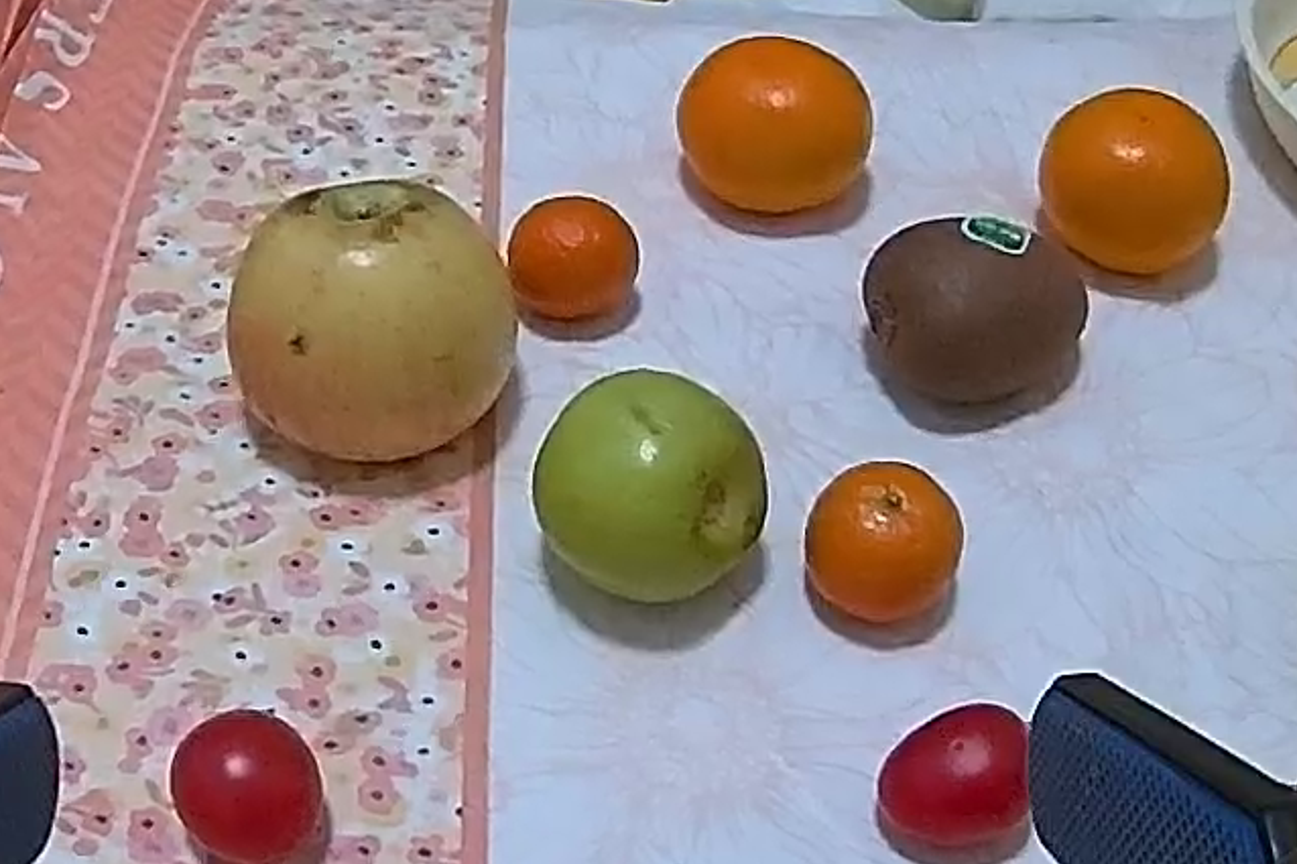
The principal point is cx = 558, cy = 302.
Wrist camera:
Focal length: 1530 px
how far is the green apple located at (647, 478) from the camera along each axis (x right, y up, z backward)? give three numbers in cm.
Answer: (2.2, -2.8, -33.1)
